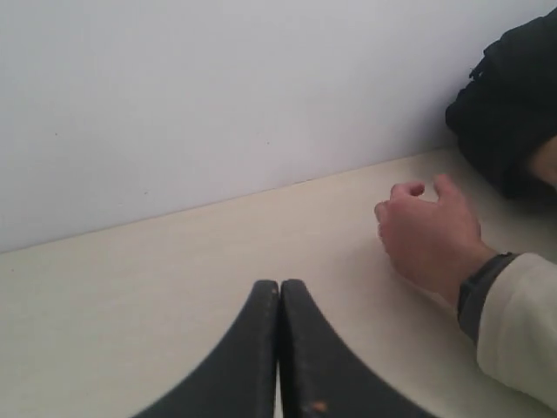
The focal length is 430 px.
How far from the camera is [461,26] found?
63.7 cm

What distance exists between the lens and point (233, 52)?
58.4cm

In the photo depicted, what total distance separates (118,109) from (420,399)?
1.626 feet

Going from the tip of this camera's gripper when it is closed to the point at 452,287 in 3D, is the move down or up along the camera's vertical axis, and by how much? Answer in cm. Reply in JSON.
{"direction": "down", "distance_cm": 3.8}

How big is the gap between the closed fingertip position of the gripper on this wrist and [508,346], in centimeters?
21.8

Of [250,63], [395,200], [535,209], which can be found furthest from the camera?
[250,63]

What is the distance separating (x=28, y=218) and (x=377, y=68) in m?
0.554

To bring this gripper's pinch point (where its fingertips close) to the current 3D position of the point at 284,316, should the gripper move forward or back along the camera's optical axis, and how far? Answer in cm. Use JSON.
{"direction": "back", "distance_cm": 2.3}

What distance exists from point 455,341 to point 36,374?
378 millimetres

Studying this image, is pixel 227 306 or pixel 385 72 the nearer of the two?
pixel 227 306

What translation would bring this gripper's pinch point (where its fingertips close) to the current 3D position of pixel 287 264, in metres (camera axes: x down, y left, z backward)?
(0.048, -0.012, -0.372)

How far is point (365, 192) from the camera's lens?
616mm

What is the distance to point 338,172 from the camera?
27.32 inches

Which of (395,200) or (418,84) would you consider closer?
(395,200)

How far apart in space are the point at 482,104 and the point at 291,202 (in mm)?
279

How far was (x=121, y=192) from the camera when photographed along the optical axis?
0.638m

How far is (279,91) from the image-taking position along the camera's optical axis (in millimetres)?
622

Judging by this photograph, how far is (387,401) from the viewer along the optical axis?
0.213 feet

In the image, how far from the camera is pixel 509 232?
0.471m

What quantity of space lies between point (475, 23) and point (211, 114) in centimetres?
41.1

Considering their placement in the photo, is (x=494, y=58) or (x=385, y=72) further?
(x=385, y=72)

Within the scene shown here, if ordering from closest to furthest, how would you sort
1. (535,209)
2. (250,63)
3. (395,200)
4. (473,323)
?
(473,323) < (395,200) < (535,209) < (250,63)

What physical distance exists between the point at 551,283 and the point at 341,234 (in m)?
0.280

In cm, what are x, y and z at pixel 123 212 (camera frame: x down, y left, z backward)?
(2.7, 23.4, -65.3)

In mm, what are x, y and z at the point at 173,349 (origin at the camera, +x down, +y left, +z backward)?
(145, 97, -404)

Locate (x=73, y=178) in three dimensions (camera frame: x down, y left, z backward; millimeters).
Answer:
(-23, 290, -615)

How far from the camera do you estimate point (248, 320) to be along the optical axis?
0.093 meters
